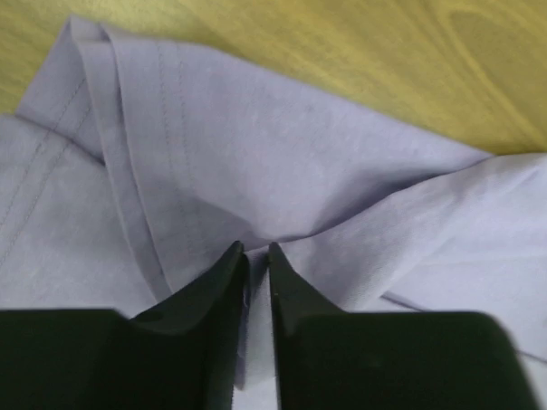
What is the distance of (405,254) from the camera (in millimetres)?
164

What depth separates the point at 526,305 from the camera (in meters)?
0.238

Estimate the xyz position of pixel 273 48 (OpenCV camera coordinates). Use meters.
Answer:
(0.000, -0.061, 0.139)

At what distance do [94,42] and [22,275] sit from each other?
0.097 meters

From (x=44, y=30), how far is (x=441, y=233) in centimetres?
17.9

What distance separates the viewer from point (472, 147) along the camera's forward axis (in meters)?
0.177

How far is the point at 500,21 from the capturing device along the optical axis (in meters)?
0.161

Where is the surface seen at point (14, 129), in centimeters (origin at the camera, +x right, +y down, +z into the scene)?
(-8.8, -2.6, 11.9)

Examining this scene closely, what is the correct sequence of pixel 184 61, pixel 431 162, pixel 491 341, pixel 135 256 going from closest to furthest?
pixel 491 341, pixel 184 61, pixel 135 256, pixel 431 162

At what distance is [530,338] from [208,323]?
27.8 cm

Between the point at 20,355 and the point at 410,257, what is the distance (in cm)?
16.1

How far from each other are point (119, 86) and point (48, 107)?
0.088 feet

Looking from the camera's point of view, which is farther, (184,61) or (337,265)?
(337,265)

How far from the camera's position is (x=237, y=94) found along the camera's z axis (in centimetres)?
13.8

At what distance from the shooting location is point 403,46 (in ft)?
0.501

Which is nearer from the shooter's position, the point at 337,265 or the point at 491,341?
the point at 491,341

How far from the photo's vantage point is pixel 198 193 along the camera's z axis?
149 millimetres

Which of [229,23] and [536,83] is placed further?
[536,83]

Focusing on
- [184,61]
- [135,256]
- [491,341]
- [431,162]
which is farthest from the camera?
[431,162]

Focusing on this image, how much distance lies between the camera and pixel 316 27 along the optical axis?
5.52 inches

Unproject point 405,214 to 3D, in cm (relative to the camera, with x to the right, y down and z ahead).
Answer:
(6.1, 0.5, 16.5)

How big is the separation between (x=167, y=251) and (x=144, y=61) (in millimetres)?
76

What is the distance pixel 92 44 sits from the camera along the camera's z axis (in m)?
0.116
